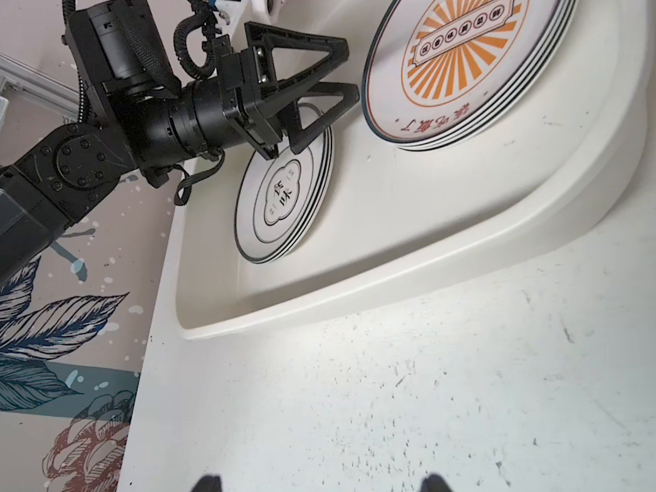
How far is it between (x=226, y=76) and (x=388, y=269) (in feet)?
0.64

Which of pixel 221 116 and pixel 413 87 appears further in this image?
pixel 413 87

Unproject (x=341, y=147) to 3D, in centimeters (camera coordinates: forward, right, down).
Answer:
(45.3, 1.3, -9.8)

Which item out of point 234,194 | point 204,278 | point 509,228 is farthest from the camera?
point 234,194

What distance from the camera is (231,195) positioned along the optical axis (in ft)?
1.84

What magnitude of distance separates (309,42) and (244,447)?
374 mm

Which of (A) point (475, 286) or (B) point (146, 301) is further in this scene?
(B) point (146, 301)

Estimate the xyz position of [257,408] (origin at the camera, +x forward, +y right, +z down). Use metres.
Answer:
(0.442, -0.075, 0.161)

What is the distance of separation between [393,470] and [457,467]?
0.172ft

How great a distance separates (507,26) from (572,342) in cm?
21.0

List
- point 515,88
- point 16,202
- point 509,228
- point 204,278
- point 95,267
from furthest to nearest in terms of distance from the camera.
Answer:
point 95,267, point 204,278, point 16,202, point 515,88, point 509,228

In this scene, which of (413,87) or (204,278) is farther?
(204,278)

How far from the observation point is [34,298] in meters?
0.74

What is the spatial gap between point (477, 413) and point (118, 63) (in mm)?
357

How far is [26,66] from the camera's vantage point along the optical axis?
30.57 inches

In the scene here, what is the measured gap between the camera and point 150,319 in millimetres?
856

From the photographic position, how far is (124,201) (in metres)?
0.88

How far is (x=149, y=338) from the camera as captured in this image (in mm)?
771

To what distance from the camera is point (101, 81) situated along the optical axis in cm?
33.4

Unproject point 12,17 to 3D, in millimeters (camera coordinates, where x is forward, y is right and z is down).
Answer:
(691, -522, -353)

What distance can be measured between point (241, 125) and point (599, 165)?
25.1 cm

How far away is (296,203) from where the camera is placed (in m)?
0.46

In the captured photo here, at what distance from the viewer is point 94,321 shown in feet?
2.58
